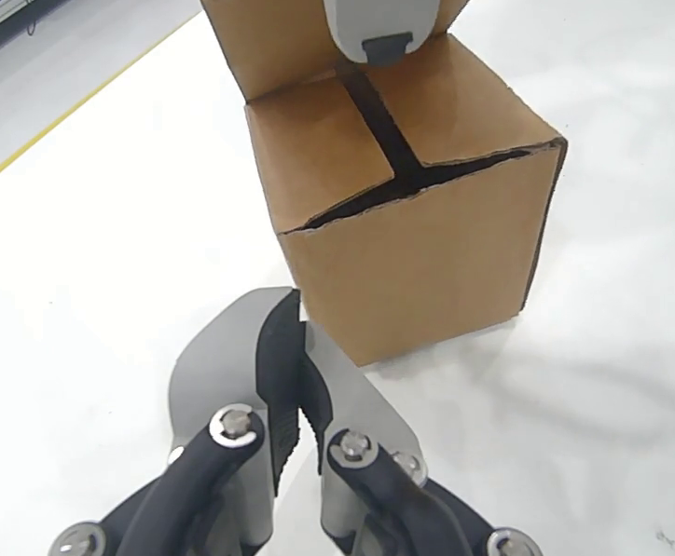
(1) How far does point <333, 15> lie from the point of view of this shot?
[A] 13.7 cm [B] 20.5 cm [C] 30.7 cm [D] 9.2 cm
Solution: D
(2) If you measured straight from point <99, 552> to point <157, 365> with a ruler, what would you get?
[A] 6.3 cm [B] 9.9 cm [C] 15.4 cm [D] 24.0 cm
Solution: C
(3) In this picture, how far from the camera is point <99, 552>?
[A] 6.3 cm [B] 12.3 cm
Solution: A
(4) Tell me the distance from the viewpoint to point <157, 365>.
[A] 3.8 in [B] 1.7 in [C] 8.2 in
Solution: C
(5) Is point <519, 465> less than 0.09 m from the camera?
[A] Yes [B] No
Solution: B
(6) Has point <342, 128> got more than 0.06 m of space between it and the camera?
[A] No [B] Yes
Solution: B
